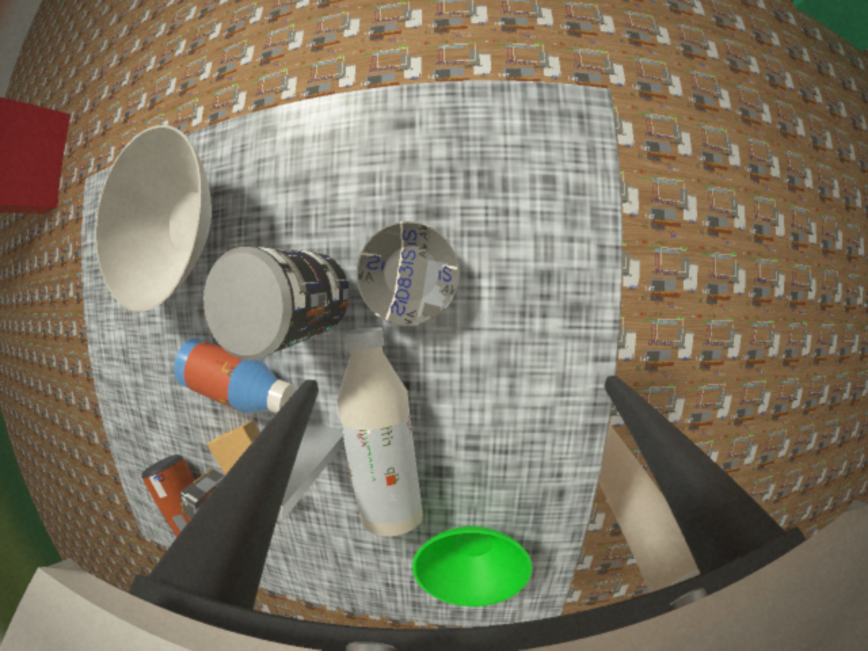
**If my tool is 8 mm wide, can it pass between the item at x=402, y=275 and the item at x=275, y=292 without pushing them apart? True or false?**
true

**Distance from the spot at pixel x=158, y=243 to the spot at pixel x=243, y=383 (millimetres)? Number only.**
201

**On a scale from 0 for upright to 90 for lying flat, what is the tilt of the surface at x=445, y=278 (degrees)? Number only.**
43

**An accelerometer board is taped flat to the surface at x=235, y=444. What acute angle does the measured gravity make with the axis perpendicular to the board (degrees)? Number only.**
0

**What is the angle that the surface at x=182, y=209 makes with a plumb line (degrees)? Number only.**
89

